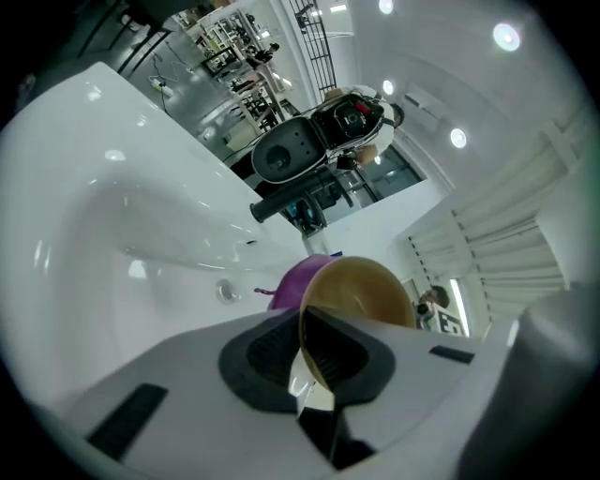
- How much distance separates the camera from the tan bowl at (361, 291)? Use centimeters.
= 14.3
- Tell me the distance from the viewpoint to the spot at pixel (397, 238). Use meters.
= 2.924
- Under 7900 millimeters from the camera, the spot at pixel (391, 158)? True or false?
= True.
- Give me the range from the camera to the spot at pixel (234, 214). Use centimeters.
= 21.5
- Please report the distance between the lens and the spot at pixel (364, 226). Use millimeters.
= 3216
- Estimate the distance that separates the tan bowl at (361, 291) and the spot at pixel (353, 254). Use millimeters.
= 3263
